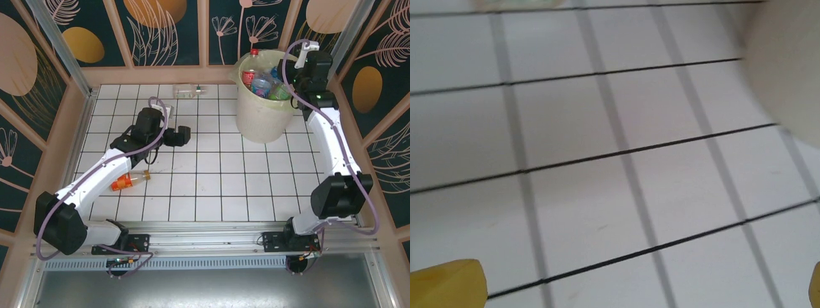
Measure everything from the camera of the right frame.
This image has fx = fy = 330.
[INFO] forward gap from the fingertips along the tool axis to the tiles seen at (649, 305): 0.128 m
